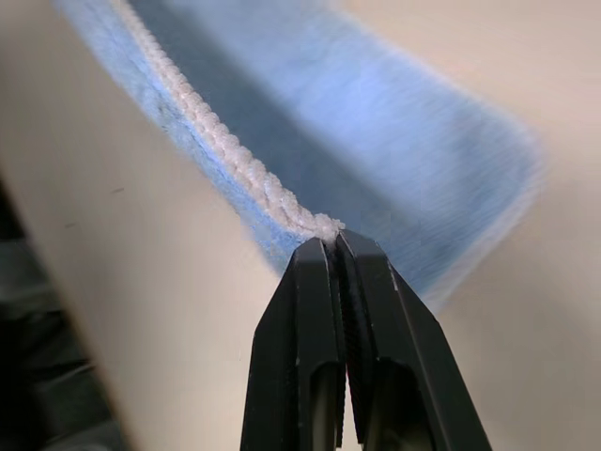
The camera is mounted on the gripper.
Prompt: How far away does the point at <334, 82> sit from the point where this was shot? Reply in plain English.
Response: It's about 22.7 centimeters away.

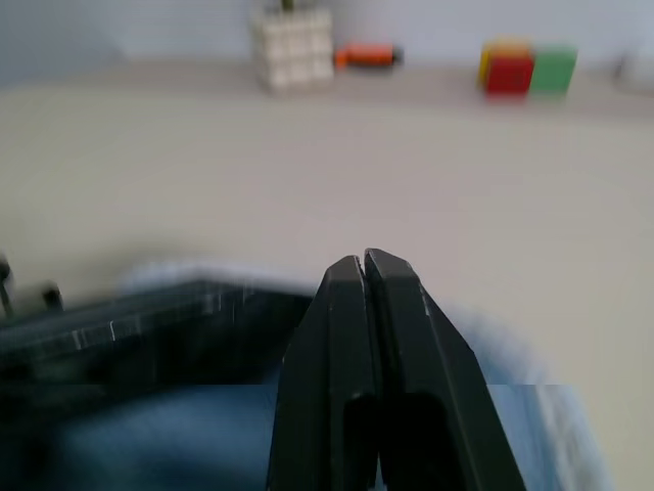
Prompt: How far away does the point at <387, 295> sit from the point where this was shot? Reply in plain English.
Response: It's about 7.1 centimeters away.

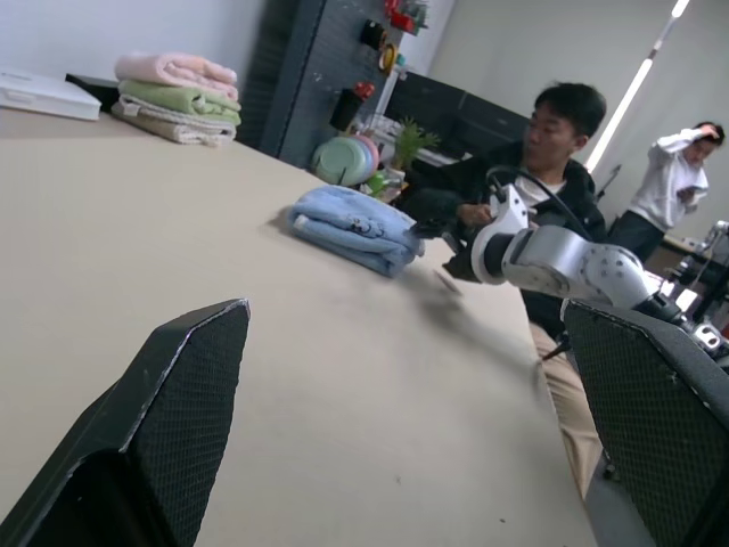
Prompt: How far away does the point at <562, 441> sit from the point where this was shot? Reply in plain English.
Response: It's about 32.7 centimeters away.

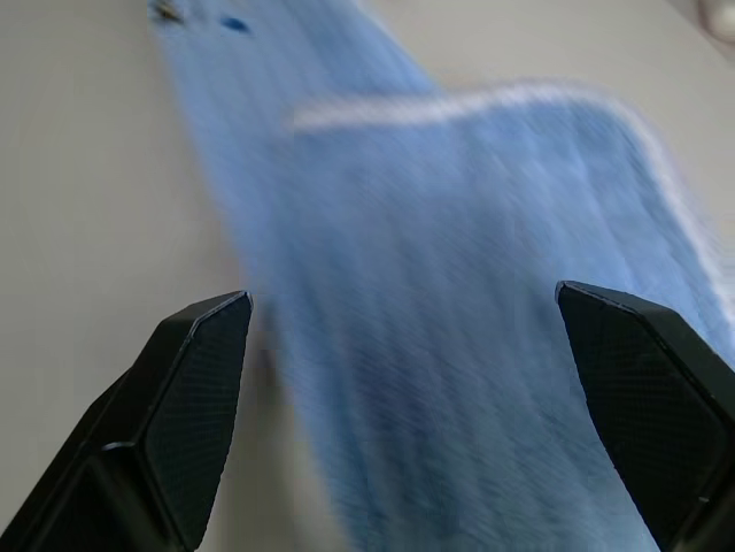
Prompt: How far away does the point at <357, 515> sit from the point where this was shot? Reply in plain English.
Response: It's about 9.5 centimeters away.

